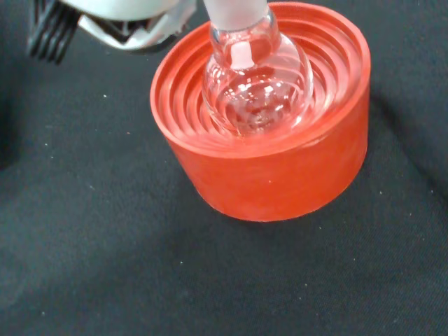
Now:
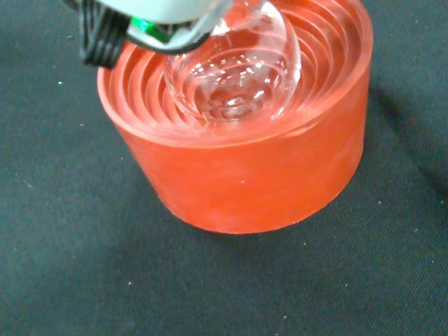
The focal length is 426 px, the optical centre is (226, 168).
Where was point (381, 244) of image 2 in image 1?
[381, 227]
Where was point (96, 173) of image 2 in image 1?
[144, 175]
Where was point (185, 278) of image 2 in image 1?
[225, 258]
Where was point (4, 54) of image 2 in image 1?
[52, 70]
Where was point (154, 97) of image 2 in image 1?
[193, 111]
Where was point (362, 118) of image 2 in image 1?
[364, 126]
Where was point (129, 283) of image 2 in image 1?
[181, 262]
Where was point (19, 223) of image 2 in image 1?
[86, 217]
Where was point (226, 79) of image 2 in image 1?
[252, 96]
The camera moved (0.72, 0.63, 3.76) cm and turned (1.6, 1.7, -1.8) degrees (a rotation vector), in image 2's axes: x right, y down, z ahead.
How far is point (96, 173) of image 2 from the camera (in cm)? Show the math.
Same point in image 1: (144, 175)
Lens distortion: small
Without the rotation = (144, 175) rotated by (-1.6, -1.7, 1.8) degrees = (130, 184)
Parallax in x = 130 - 96 = 34 px
Pixels from centre = 130 - 226 = -96 px
Depth = (focal length * move right - pixels from centre * move ahead) / parallax = (426 * 0.72 - (-96) * 3.76) / 34 = (306.72 - (-360.96)) / 34 = 667.68 / 34 = 19.6 cm
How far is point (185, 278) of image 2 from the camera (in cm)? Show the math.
Same point in image 1: (225, 258)
Lens distortion: small
Without the rotation = (225, 258) rotated by (-1.6, -1.7, 1.8) degrees = (209, 270)
Parallax in x = 209 - 185 = 24 px
Pixels from centre = 209 - 226 = -17 px
Depth = (focal length * move right - pixels from centre * move ahead) / parallax = (426 * 0.72 - (-17) * 3.76) / 24 = (306.72 - (-63.92)) / 24 = 370.64 / 24 = 15.4 cm
